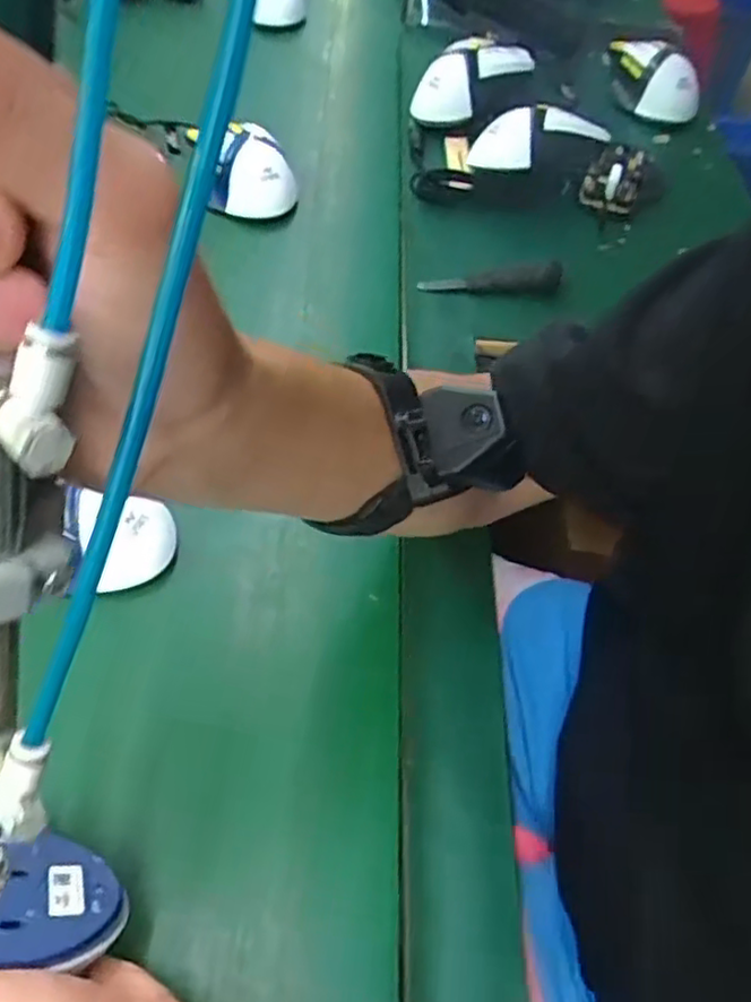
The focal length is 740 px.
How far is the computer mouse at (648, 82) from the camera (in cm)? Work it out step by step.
Edges: (611, 84), (699, 84)
Actual size ≈ 8.1 cm
Size in pixels = 699 − 611 = 88 px
Depth = focal length × actual size ÷ size in pixels = 740 × 8.1 ÷ 88 = 68.1 cm
